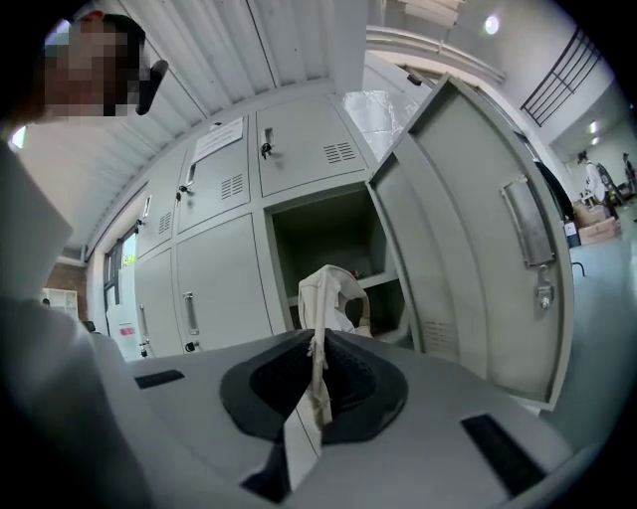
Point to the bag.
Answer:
(323, 291)

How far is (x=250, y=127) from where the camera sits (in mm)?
391

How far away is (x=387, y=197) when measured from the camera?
280mm

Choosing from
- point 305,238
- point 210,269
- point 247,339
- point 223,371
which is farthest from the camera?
point 305,238

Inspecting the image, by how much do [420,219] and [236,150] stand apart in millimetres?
523

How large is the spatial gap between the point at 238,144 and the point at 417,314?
2.179 ft

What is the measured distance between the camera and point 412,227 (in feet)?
0.775

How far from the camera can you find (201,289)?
307 millimetres

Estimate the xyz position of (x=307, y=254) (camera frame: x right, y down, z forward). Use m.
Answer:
(-0.059, -0.004, 0.717)

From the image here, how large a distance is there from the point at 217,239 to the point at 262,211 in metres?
0.133

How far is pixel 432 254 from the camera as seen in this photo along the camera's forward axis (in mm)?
205

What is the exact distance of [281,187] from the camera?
1.085 feet

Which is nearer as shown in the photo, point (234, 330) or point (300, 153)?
point (234, 330)

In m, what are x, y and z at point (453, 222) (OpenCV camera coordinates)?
(0.177, -0.043, 0.157)

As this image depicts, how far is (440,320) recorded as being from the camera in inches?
7.96

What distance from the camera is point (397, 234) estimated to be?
0.911 ft

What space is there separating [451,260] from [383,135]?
1.715 feet
